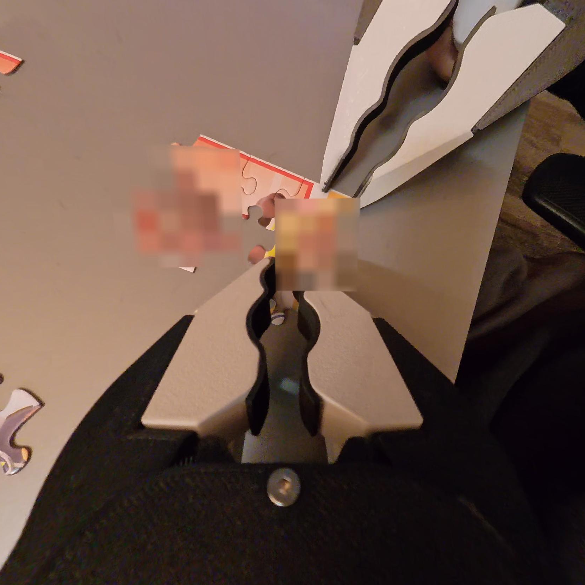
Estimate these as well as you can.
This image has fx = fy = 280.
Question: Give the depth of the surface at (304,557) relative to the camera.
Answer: It's about 4.2 cm away.

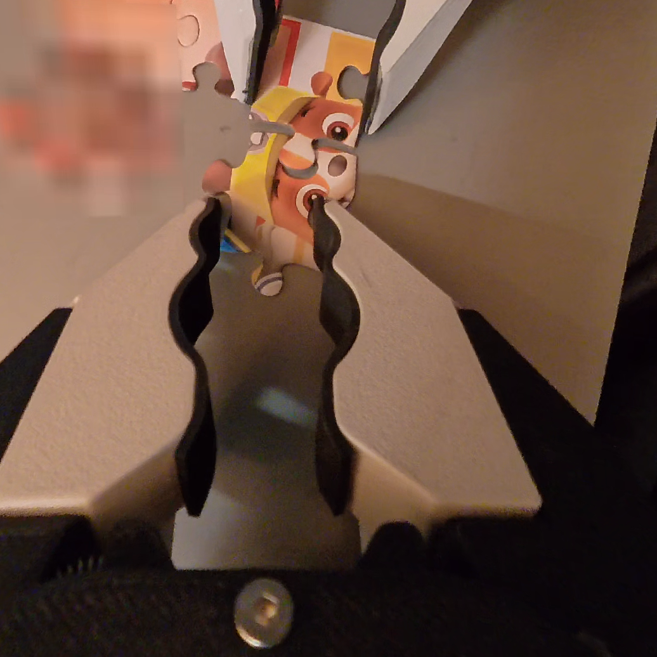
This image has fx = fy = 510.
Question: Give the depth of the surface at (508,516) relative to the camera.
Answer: It's about 6.9 cm away.

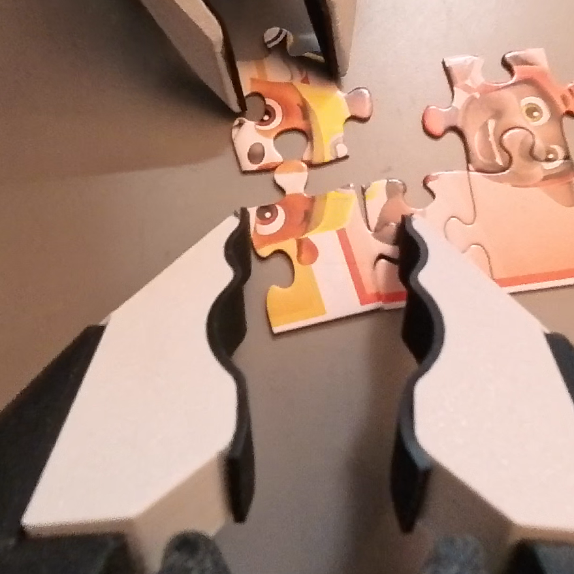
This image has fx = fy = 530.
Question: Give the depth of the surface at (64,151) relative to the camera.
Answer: It's about 16.6 cm away.

